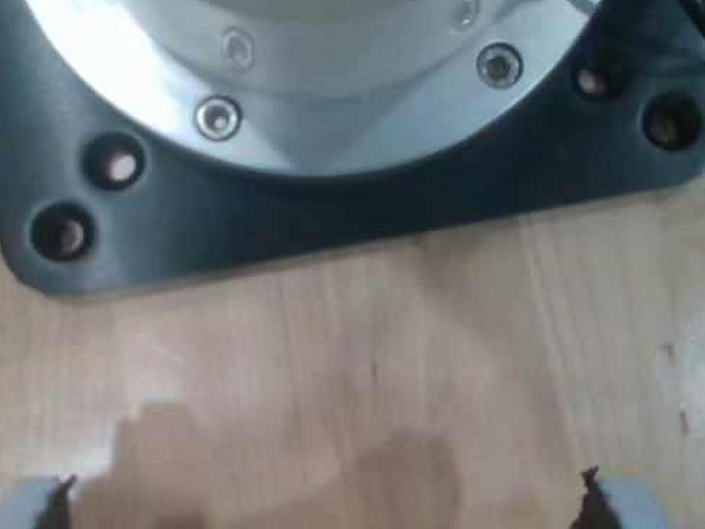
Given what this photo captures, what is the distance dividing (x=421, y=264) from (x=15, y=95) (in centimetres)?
8.7

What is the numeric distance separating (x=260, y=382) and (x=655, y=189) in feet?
0.294

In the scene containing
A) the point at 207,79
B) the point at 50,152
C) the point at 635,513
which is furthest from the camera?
the point at 50,152

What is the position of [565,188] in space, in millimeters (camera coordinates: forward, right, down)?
(176, 43, -15)

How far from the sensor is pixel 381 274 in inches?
7.01

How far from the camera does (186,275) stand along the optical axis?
17.2 centimetres

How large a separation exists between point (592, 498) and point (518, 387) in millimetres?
57

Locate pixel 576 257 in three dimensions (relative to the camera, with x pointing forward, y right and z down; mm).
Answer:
(179, 46, -1)

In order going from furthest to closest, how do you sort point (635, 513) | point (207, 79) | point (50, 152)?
1. point (50, 152)
2. point (207, 79)
3. point (635, 513)

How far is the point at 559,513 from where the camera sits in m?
0.175

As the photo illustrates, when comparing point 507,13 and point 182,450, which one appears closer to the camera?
point 507,13

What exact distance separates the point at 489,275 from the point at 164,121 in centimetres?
7.1

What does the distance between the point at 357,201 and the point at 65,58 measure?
60mm

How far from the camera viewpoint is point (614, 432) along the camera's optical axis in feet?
0.579

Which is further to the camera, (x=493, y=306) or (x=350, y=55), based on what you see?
(x=493, y=306)

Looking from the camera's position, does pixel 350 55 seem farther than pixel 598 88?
No

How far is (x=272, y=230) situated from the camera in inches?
6.70

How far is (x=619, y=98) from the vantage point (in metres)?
0.178

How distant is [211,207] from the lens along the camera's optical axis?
173 millimetres

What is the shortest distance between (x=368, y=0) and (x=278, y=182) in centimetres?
6.7

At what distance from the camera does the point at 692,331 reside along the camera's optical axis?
0.178 meters

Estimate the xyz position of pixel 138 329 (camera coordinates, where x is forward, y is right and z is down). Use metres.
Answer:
(0.176, -0.043, 0.013)

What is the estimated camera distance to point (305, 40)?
10.9 centimetres
